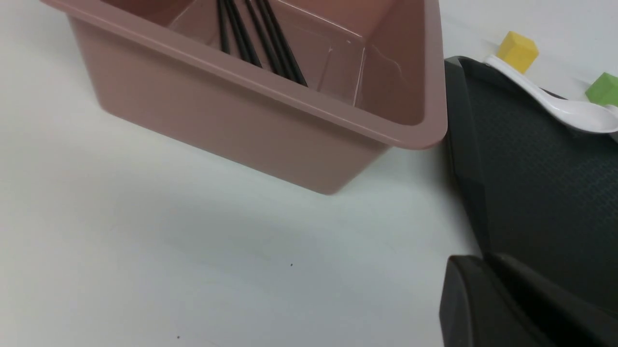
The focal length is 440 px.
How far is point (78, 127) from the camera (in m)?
0.260
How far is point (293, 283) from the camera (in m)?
0.242
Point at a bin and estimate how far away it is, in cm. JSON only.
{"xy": [217, 116], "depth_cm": 23.9}
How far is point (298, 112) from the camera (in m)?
0.219
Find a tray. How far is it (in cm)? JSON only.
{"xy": [531, 183], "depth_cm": 38.1}
